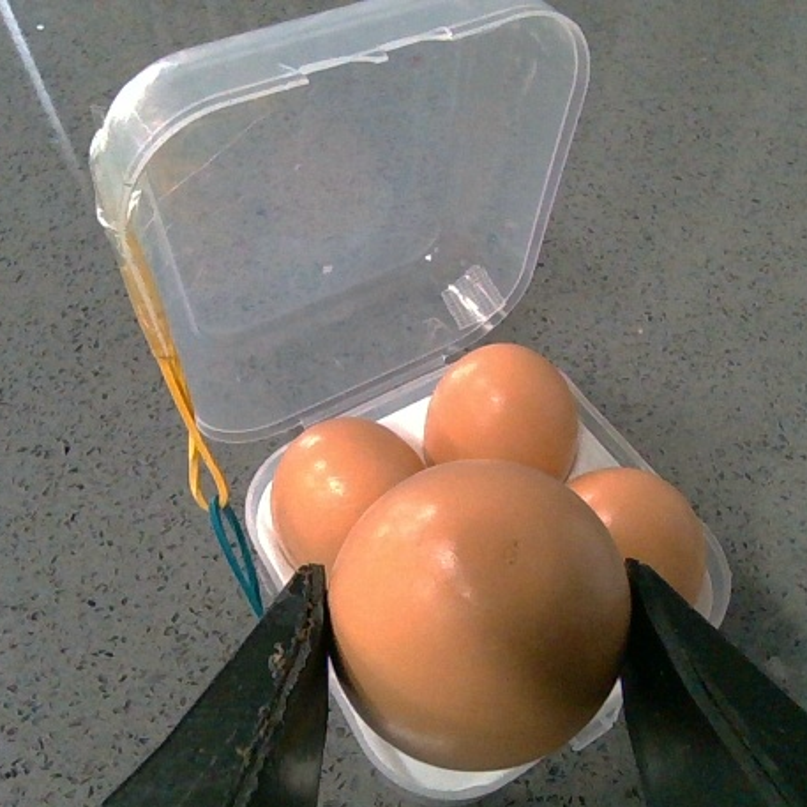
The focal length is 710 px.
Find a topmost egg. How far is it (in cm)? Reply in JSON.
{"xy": [502, 405], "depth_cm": 18.2}
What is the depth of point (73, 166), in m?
0.337
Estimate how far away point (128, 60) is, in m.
0.403
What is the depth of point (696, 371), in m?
0.263
